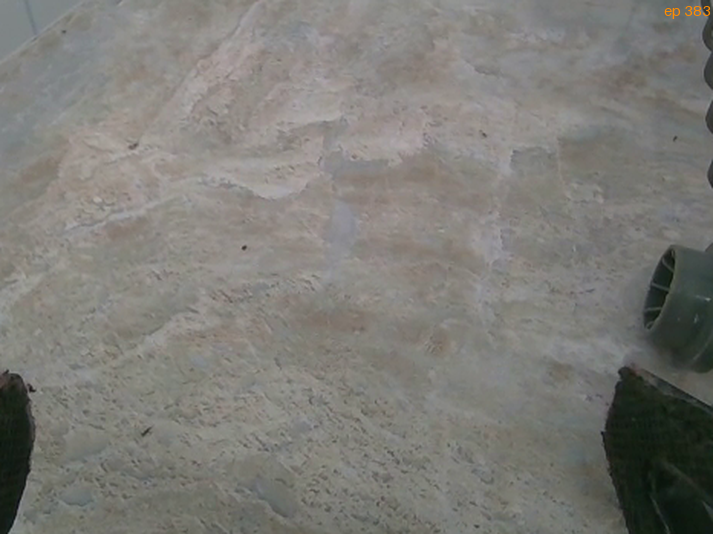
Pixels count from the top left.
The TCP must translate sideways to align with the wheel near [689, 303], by 3.8 inches right.
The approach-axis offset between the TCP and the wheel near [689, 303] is 2.2 inches.
